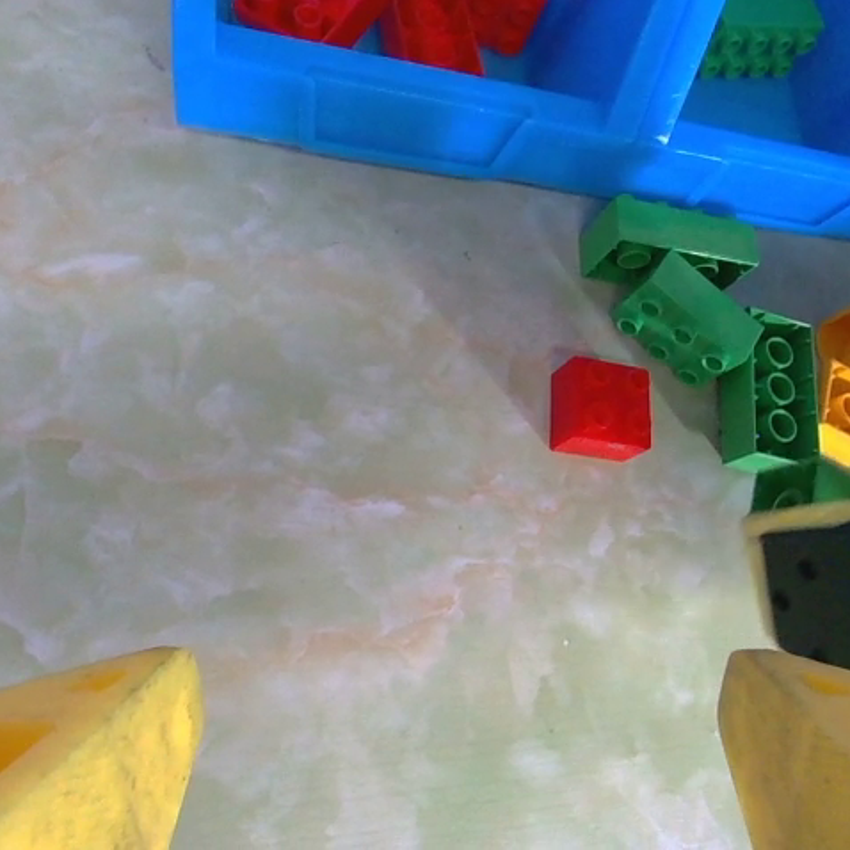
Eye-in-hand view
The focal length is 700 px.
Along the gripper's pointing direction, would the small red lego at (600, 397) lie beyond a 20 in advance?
No

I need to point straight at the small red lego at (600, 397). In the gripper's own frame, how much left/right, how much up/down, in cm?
4.9 cm to the right, then 4.1 cm down

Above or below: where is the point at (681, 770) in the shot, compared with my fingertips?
Below

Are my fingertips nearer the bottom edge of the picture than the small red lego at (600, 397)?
Yes

